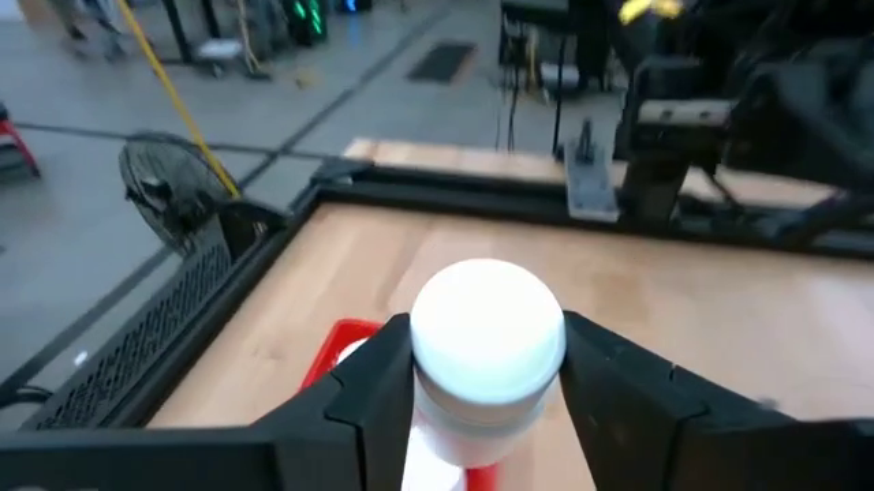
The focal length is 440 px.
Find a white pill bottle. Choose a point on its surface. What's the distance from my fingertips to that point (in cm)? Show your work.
Where the fingertips would meet: at (481, 328), depth ~ 11.0 cm
White pill bottle: at (488, 343), depth ~ 9.2 cm
Forward = object depth - fingertip depth = 9.2 - 11.0 = -1.8 cm
Right of the fingertips ~ 0.0 cm
Down from the fingertips ~ 0.0 cm
Straight-line distance = sqrt(forward**2 + right**2 + down**2) = sqrt((-1.8)**2 + 0.0**2 + 0.0**2) = 1.8 cm
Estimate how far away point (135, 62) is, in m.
3.842
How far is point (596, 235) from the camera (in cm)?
46.5
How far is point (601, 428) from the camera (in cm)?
8.1
